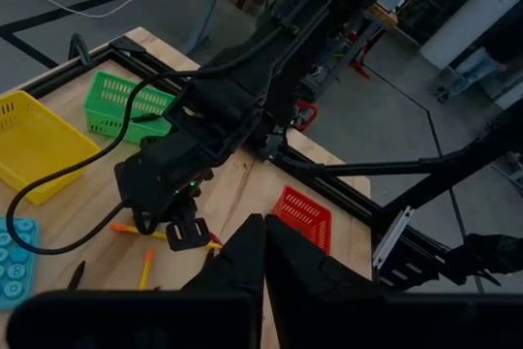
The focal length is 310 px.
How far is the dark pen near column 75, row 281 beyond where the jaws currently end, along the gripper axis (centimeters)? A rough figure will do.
That'd be 22 cm.
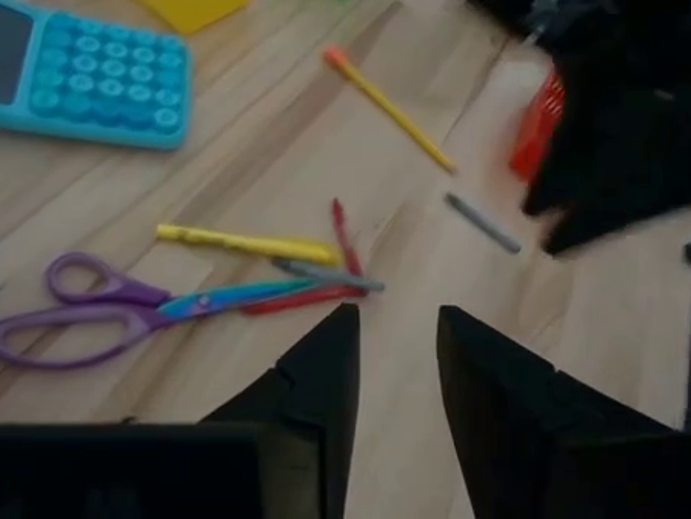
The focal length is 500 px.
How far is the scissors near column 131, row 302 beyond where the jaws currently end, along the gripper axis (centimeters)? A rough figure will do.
That'd be 19 cm.
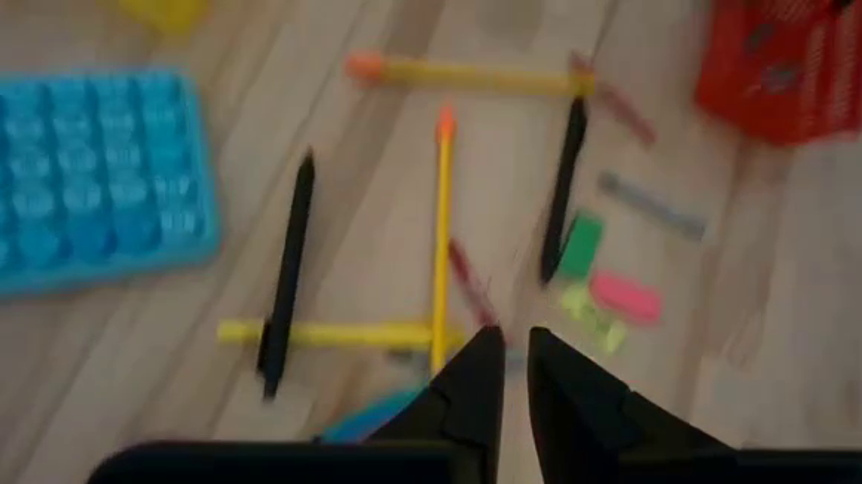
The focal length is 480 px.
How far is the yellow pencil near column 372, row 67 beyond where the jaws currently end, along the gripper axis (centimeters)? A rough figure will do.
That'd be 24 cm.
